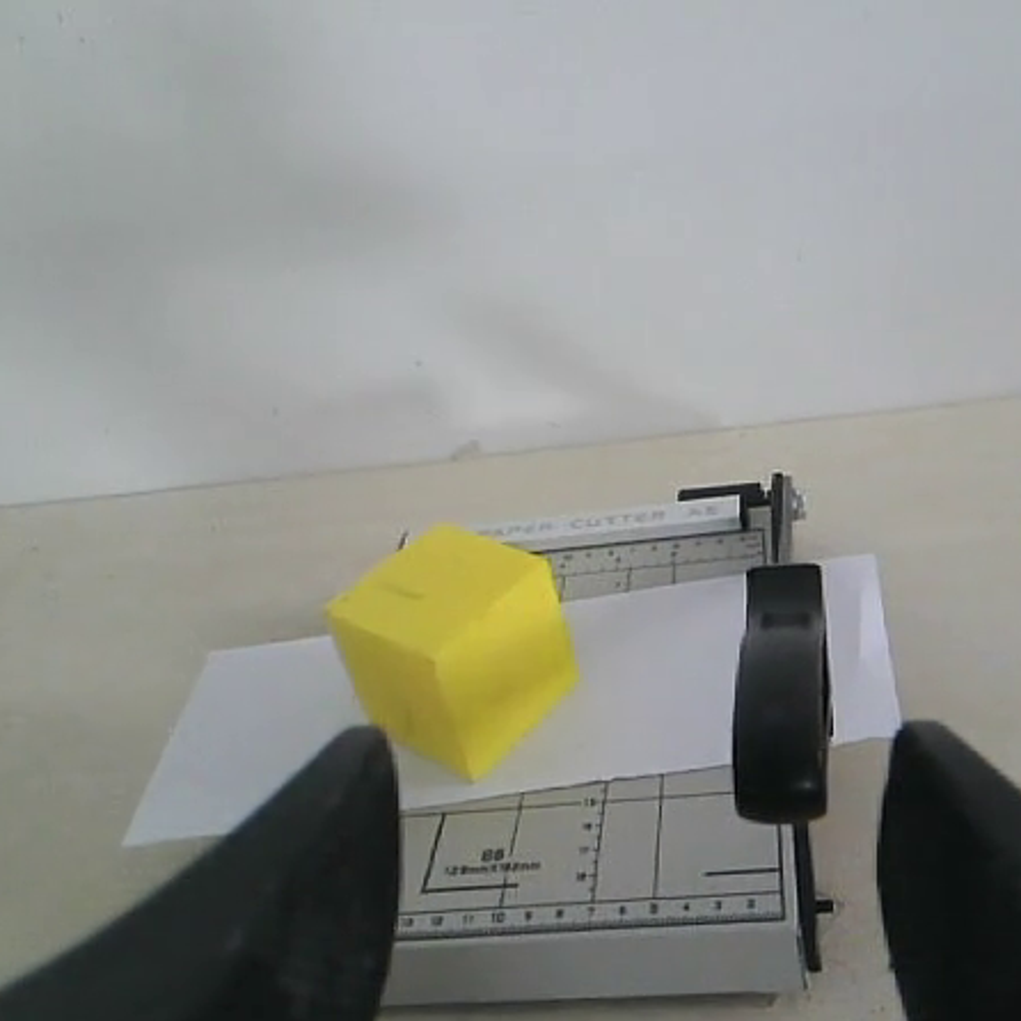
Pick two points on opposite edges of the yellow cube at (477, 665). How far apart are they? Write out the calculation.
Real size ≈ 8.3 cm
Edges: (391, 557), (527, 729)
Apparent size = sqrt((527 - 391)^2 + (729 - 557)^2) = 219 px
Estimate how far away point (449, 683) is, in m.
0.39
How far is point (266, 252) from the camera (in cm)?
62.2
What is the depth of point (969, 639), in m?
0.48
